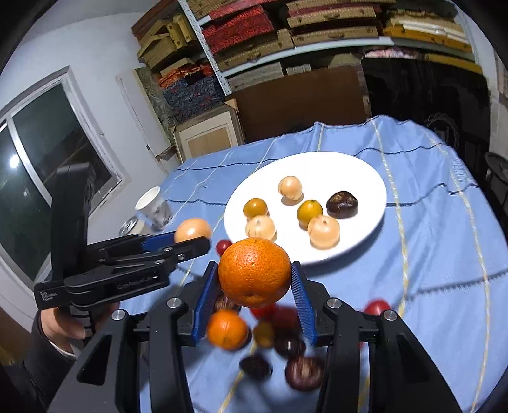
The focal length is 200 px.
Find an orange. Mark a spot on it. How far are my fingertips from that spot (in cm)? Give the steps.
Where the fingertips would meet: at (256, 270), depth ≈ 12.9 cm
Orange: at (254, 267), depth ≈ 10.4 cm
Forward = object depth - fingertip depth = 10.4 - 12.9 = -2.5 cm
Right of the fingertips ≈ -0.1 cm
Down from the fingertips ≈ -0.9 cm
Distance = √(forward² + right² + down²) = √((-2.5)² + (-0.1)² + (-0.9)²) = 2.7 cm
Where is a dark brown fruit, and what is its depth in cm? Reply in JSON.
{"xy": [341, 205], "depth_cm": 25.3}
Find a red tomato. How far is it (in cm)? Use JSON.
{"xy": [374, 307], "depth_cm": 14.7}
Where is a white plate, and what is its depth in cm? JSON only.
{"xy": [323, 174], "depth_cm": 34.7}
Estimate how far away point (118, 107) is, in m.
1.040
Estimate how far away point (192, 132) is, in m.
1.391
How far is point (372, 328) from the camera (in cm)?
6.0
